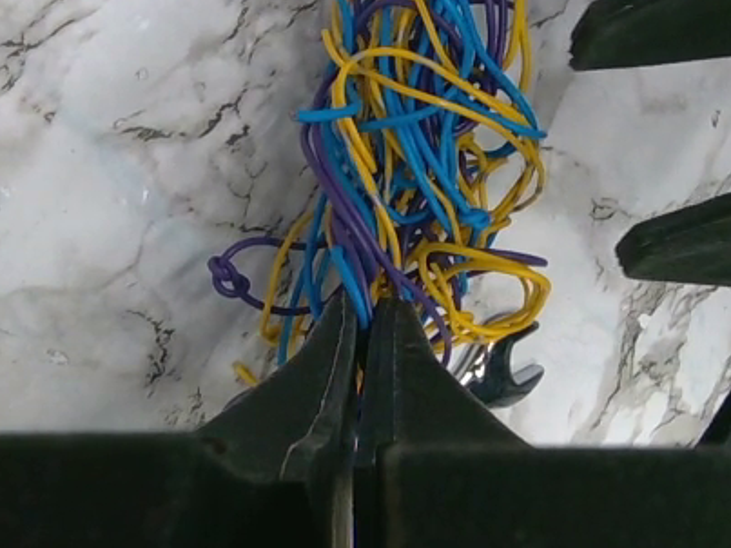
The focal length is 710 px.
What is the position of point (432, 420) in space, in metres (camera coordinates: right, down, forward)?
(0.008, 0.017, 0.085)

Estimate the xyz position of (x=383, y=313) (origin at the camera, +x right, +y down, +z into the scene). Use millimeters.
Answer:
(4, 7, 134)

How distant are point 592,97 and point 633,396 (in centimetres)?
11.6

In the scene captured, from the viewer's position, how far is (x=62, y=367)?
6.33 inches

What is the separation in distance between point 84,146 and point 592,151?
158 millimetres

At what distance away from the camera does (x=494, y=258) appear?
0.159 meters

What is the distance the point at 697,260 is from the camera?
121mm

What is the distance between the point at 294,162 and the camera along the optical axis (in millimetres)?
179

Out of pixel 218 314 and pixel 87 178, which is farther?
pixel 218 314

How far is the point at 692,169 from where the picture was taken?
0.856ft

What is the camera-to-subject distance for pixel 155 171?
0.162m

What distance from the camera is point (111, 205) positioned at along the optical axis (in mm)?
159

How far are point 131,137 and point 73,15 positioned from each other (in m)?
0.027

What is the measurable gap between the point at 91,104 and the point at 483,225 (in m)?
0.088

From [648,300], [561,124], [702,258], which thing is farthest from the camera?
[648,300]

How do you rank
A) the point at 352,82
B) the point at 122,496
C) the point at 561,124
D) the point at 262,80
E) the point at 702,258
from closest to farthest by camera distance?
the point at 122,496 → the point at 702,258 → the point at 352,82 → the point at 262,80 → the point at 561,124

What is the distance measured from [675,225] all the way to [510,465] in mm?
99

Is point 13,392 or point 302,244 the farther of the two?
point 302,244

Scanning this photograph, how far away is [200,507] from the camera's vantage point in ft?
0.130

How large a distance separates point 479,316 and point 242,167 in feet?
0.293

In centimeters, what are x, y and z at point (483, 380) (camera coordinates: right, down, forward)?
(3.7, 3.3, 22.0)

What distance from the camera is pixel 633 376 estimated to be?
26.6 centimetres
